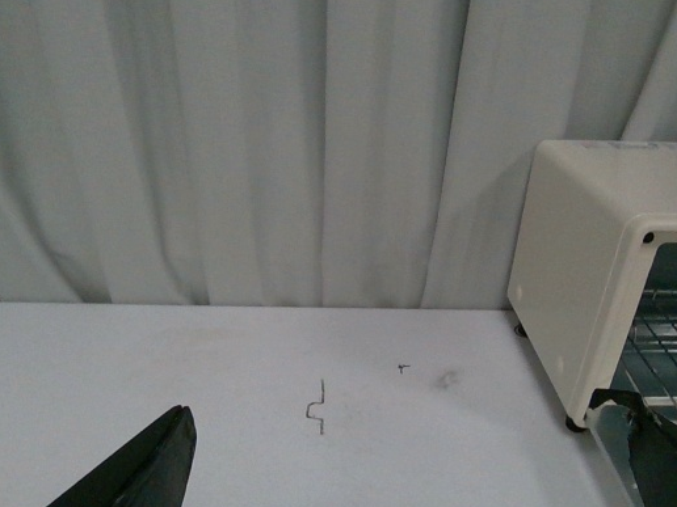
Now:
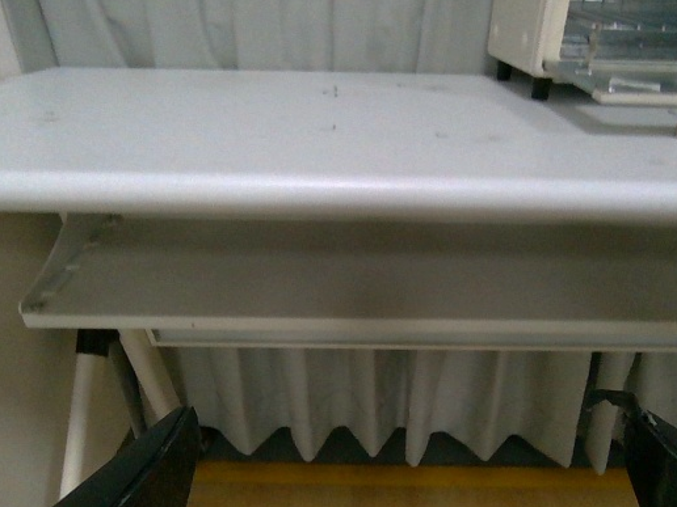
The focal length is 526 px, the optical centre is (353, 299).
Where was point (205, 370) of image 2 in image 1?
hidden
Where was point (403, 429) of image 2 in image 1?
hidden
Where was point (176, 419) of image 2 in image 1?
on the gripper
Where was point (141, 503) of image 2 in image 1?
on the gripper
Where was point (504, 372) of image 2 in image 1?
hidden
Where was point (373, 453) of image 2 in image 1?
hidden
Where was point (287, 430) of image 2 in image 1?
hidden
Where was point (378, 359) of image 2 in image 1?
hidden
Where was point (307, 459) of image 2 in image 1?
hidden
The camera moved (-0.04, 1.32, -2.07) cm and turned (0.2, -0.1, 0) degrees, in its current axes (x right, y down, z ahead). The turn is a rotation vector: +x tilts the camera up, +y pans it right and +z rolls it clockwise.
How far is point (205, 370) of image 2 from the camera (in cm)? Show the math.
In image 1: hidden, so can't triangulate
Depth ≈ 89.0 cm
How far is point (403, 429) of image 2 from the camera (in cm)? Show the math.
In image 1: hidden, so can't triangulate
Depth ≈ 94.0 cm
